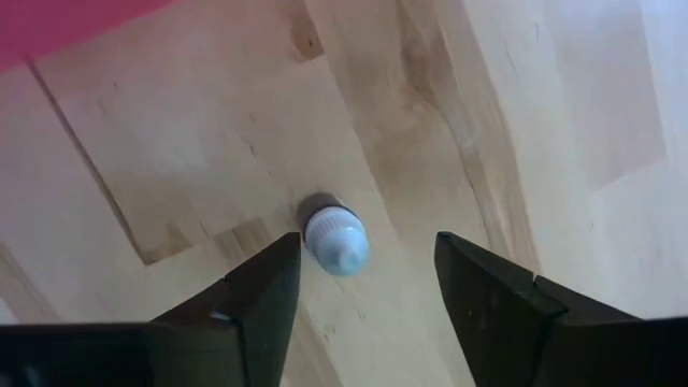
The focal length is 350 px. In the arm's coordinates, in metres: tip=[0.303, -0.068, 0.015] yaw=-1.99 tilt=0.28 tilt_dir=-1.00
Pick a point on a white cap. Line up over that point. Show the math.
White cap: at (338, 246)
Going straight down, the gripper lands at: (358, 233)
Error right in the image ≈ -0.011 m
Error up in the image ≈ 0.004 m
Image right, in the arm's axes = (cos(yaw), sin(yaw)) = (cos(-1.99), sin(-1.99)) = (-0.407, -0.913)
Image up, in the arm's axes = (-sin(yaw), cos(yaw)) = (0.913, -0.407)
Move = error right × image right + error up × image up = -0.011 × (-0.407, -0.913) + 0.004 × (0.913, -0.407) = (0.008, 0.008) m
Goal = tip + move = (0.303, -0.068) + (0.008, 0.008) = (0.311, -0.060) m
Distance to move = √(0.008² + 0.008²) = 0.011 m
Lined up before the move (within 0.02 m)? 0.011 < 0.02, so yes
